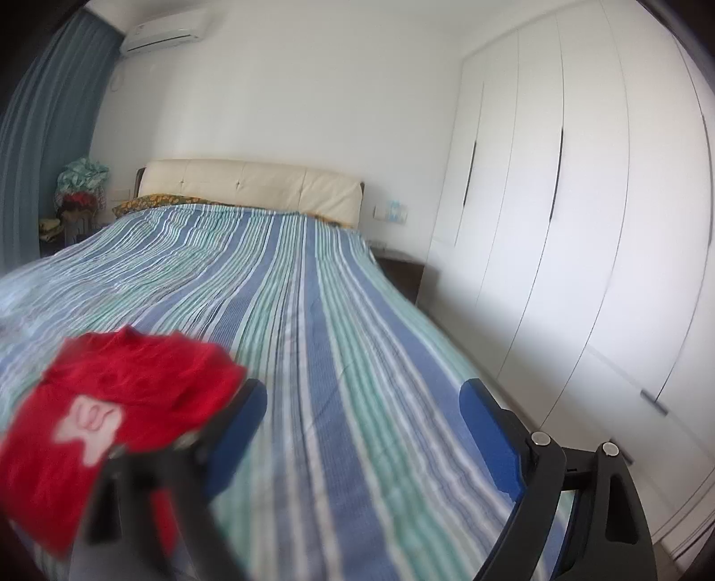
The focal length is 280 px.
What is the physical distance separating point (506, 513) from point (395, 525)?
13.7 centimetres

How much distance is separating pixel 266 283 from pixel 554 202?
137.9 cm

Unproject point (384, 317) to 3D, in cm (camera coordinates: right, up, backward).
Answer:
(6.7, -2.8, -75.4)

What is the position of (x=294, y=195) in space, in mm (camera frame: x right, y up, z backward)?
(-426, 726, -1654)

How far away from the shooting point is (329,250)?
1.481 meters

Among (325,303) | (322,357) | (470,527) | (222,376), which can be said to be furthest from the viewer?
(325,303)

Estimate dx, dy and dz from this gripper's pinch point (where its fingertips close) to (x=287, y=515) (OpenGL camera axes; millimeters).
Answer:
(-80, -189, -101)

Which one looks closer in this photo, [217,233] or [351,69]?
[217,233]

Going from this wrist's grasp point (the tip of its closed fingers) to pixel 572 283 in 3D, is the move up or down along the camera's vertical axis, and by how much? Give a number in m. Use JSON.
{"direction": "up", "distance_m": 0.150}

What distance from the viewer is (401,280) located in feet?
6.214

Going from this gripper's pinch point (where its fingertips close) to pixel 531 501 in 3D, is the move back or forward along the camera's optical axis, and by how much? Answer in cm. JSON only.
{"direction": "back", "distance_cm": 8.5}

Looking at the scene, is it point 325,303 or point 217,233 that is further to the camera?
point 217,233

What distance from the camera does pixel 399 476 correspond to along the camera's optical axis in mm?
307

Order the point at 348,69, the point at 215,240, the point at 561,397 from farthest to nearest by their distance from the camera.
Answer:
the point at 348,69 > the point at 215,240 > the point at 561,397

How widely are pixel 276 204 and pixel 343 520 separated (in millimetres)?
1736

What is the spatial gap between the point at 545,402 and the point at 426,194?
5.739ft

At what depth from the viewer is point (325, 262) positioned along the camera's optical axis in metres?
1.299

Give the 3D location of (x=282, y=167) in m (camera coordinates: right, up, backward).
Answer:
(-0.521, 0.933, -1.622)

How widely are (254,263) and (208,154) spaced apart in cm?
118.1

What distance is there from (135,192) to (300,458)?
7.253ft

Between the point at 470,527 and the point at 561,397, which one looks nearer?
the point at 470,527

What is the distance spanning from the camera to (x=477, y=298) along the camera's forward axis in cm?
168.3

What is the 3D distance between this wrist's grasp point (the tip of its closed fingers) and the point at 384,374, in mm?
397

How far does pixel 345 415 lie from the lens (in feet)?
1.324

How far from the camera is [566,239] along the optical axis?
1.017m

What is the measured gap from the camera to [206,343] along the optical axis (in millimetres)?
465

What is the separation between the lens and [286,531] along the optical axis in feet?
0.691
